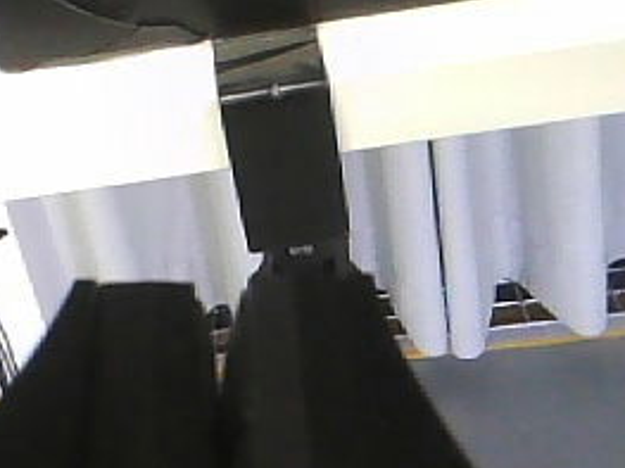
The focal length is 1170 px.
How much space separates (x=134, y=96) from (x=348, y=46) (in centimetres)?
6.2

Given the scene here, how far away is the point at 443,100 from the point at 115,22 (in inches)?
3.78

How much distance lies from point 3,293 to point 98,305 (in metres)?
0.62

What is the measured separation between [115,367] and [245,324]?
0.50 inches

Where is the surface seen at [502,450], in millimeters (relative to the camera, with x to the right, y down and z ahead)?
(199, 225, 1318)

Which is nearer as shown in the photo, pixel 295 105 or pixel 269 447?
pixel 269 447

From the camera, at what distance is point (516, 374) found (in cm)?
139.2

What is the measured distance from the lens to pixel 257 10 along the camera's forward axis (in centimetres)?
32.7

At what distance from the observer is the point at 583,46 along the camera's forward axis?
0.32 meters

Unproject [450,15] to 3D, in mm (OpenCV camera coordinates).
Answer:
(40, -62, 334)

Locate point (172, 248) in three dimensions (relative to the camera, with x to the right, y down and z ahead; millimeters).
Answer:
(-162, 17, 1364)

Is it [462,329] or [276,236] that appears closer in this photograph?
[276,236]

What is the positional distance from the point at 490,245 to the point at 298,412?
4.125ft

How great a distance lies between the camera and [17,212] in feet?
2.30

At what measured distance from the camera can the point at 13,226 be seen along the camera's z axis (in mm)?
681

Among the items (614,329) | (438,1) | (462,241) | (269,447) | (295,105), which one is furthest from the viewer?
(614,329)

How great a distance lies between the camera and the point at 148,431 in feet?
0.30

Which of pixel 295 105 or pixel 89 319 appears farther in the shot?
pixel 295 105

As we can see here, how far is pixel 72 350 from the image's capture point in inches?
3.90

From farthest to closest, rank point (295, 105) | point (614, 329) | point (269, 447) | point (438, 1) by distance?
1. point (614, 329)
2. point (438, 1)
3. point (295, 105)
4. point (269, 447)

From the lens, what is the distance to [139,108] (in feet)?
1.06

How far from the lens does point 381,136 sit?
331 millimetres

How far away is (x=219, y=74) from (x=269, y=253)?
0.179 feet
